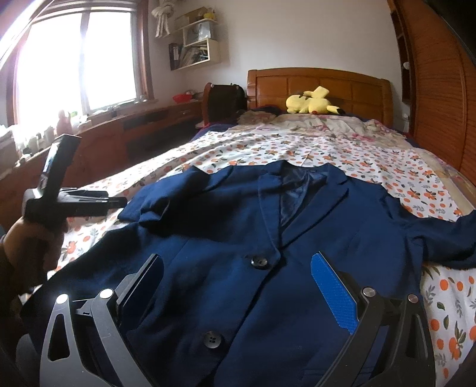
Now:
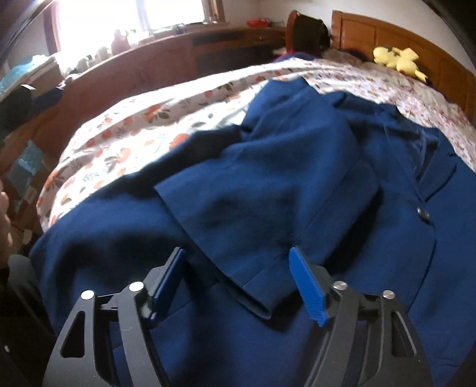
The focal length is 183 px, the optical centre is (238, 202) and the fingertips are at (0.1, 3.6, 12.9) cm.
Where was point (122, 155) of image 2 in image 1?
[70, 247]
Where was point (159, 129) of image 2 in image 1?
[93, 225]
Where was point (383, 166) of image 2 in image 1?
[243, 230]
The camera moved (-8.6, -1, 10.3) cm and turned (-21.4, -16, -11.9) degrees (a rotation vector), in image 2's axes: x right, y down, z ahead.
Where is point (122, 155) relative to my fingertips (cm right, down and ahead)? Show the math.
In image 1: (70, 247)
Lens distortion: too large to triangulate
Depth ≈ 23.9 cm
Right of the camera ≈ -18.4 cm
Down from the camera ≈ -7.5 cm
From the fingertips = (right, down, depth) - fingertips = (-18.4, -7.5, 23.9) - (0.1, 3.6, 12.9) = (-18.5, -11.1, 11.0) cm
Between the fingers? no
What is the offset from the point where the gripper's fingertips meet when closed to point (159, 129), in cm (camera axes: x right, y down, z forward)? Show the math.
In image 1: (93, 225)
Lens distortion: too large to triangulate
Depth ≈ 28.3 cm
Right of the camera ≈ -14.0 cm
Down from the camera ≈ -13.0 cm
From the fingertips = (right, down, depth) - fingertips = (-14.0, -13.0, 28.3) - (0.1, 3.6, 12.9) = (-14.1, -16.6, 15.4) cm
Between the fingers? no
